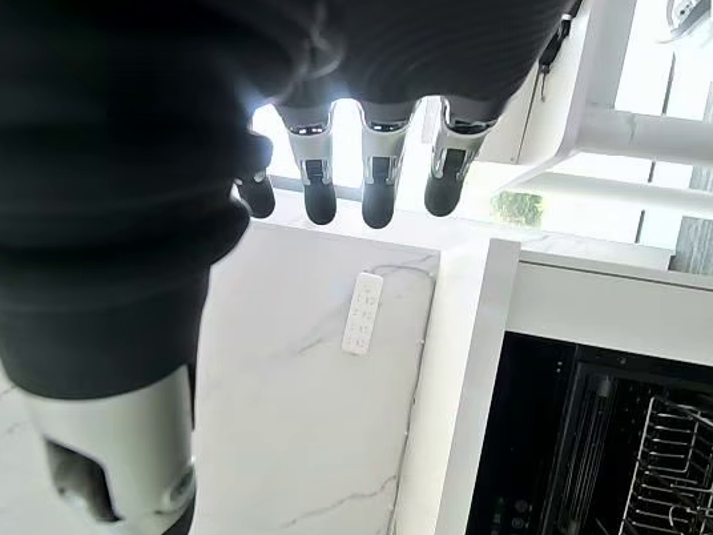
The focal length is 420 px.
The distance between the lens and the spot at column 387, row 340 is 1079 millimetres.
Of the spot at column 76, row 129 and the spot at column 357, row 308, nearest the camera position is the spot at column 76, row 129.
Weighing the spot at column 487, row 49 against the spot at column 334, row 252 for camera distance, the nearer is the spot at column 487, row 49.
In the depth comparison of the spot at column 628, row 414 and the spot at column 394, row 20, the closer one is the spot at column 394, row 20.
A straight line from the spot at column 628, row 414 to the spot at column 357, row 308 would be 623 millimetres long.
